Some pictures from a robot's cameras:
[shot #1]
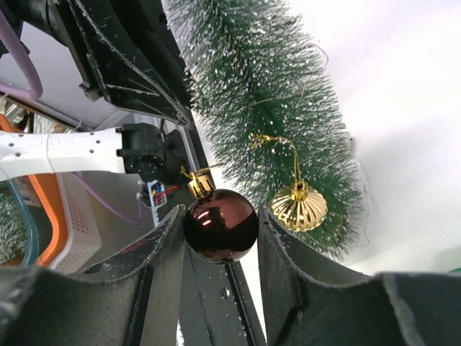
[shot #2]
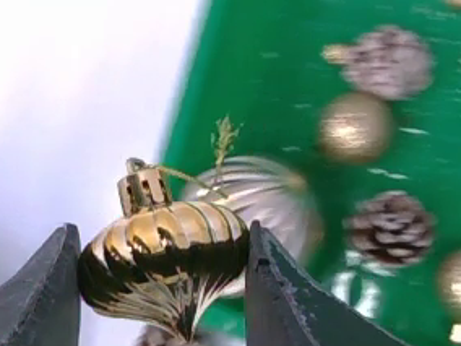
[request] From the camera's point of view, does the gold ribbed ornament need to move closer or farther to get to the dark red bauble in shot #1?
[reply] closer
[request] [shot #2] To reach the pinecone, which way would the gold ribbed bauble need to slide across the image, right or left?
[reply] right
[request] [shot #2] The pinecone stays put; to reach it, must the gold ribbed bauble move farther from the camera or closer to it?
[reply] farther
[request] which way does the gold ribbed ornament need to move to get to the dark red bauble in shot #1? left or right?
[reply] left
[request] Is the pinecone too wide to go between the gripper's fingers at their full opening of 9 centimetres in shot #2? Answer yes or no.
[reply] no
